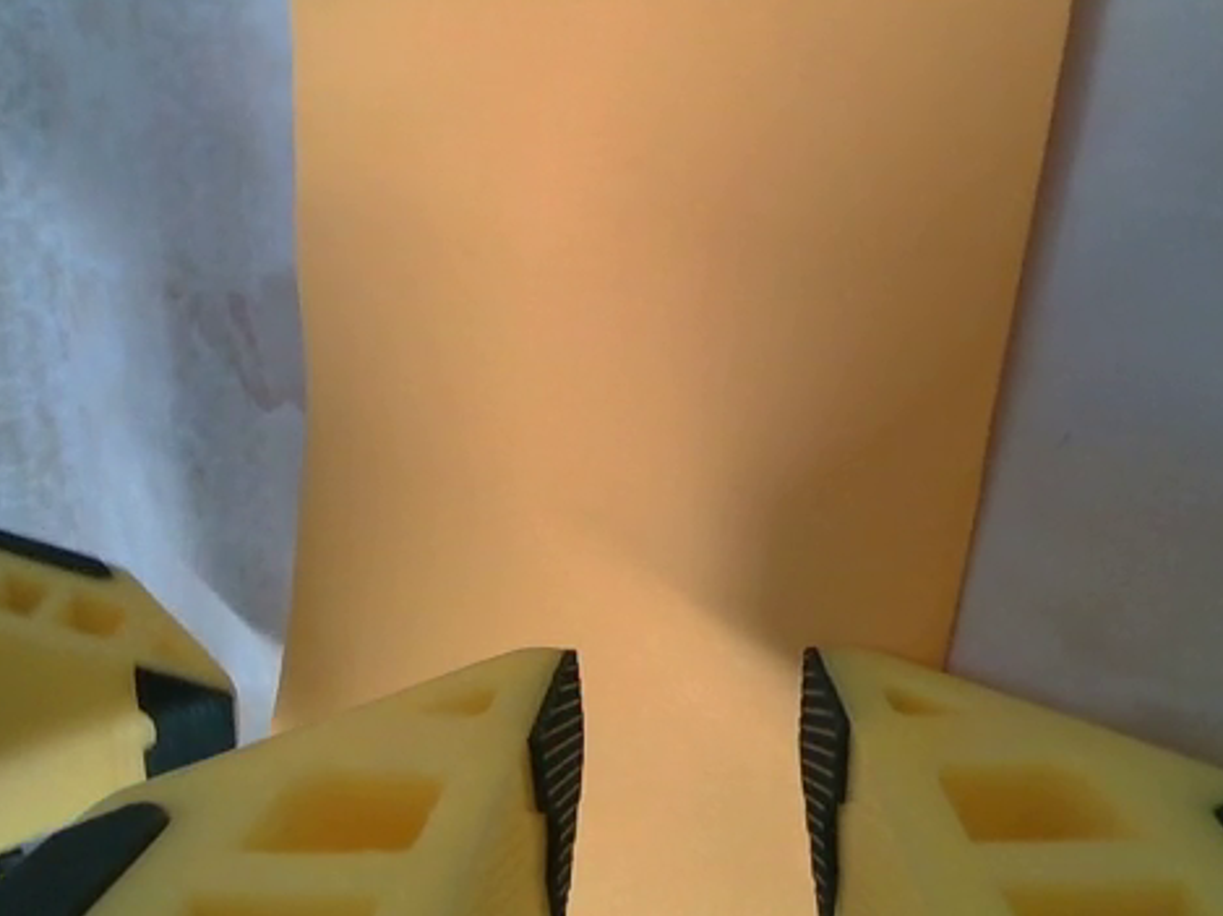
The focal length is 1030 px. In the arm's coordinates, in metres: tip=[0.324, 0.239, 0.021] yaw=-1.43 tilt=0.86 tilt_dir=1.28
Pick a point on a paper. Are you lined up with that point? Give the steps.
Paper: at (689, 197)
Going straight down, the gripper lands at: (764, 665)
Gap right in the picture ≈ -0.008 m
Gap up in the picture ≈ 0.046 m
Picture right, in the arm's axes = (cos(yaw), sin(yaw)) = (cos(-1.43), sin(-1.43)) = (0.140, -0.990)
Picture up, in the arm's axes = (-sin(yaw), cos(yaw)) = (0.990, 0.140)
Move = gap right * picture right + gap up * picture up = -0.008 * (0.140, -0.990) + 0.046 * (0.990, 0.140) = (0.044, 0.014) m
Goal = tip + move = (0.324, 0.239) + (0.044, 0.014) = (0.368, 0.253) m
Length of the move = sqrt(0.044^2 + 0.014^2) = 0.046 m
Lined up (within 0.02 m)? 0.046 >= 0.02, so no
